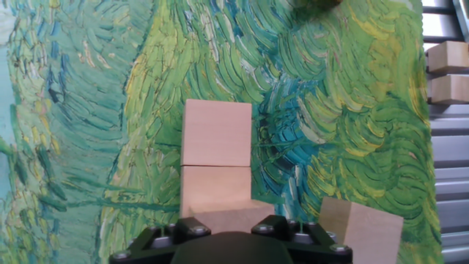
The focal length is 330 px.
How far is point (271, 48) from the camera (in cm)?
37.1
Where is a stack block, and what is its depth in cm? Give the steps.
Position in the image: (448, 55)
Edge pixels: (448, 41), (448, 103)
Apparent span = 103 - 41 = 62 px
Physical span ~ 7.3 cm
Distance = focal length * physical span / apparent span = 330 * 7.3 / 62 = 38.9 cm
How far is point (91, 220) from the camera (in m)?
0.317
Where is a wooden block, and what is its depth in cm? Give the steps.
Position in the image: (217, 120)
Edge pixels: (182, 131), (250, 135)
Apparent span = sqrt((250 - 182)**2 + (135 - 131)**2) = 68 px
Physical span ~ 6.1 cm
Distance = focal length * physical span / apparent span = 330 * 6.1 / 68 = 29.6 cm
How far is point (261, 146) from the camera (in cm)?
35.9
